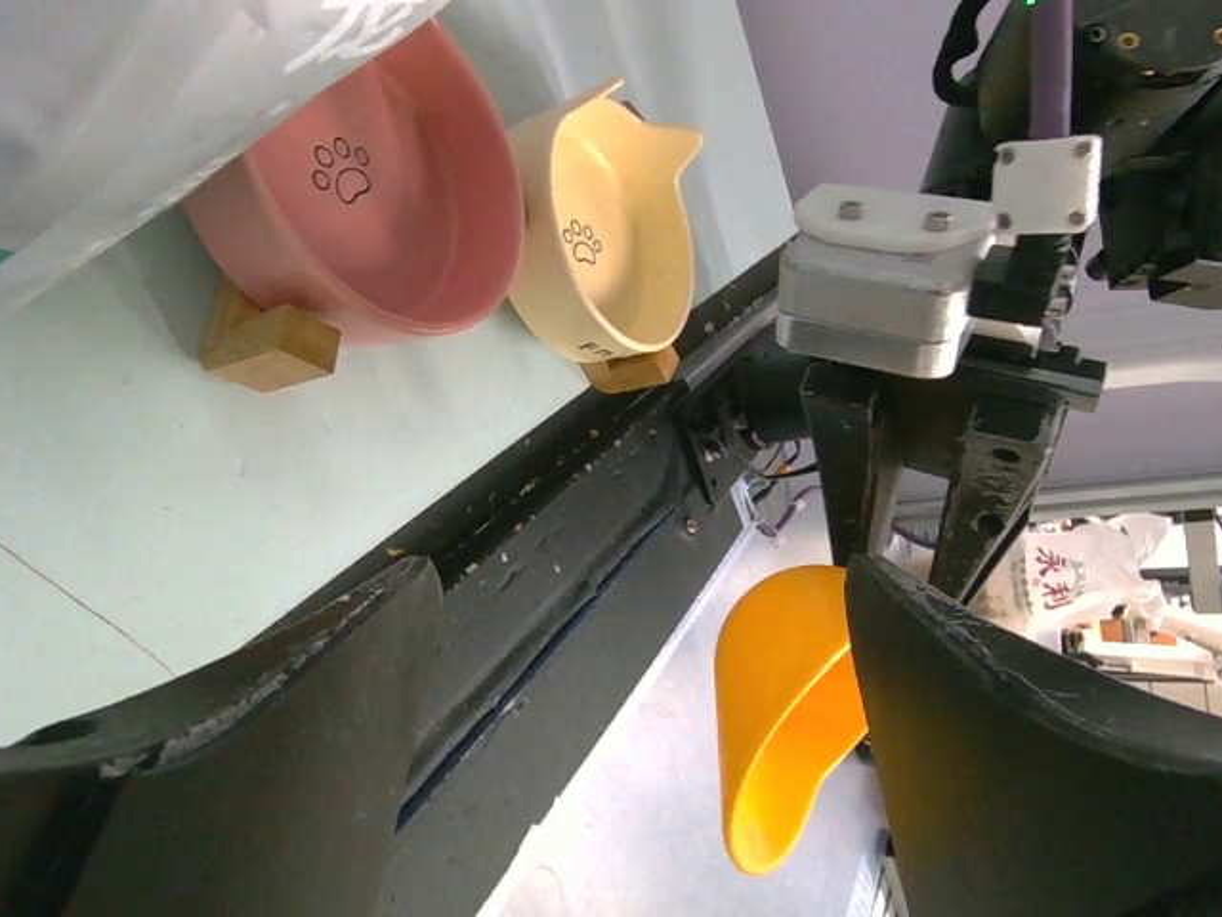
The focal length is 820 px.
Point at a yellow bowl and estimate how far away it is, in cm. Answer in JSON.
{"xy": [610, 239], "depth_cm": 44.0}
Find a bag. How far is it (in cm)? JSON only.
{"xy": [37, 115], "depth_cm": 8.5}
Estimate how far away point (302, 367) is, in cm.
25.3
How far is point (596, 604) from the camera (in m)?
0.424
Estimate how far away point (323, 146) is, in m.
0.287
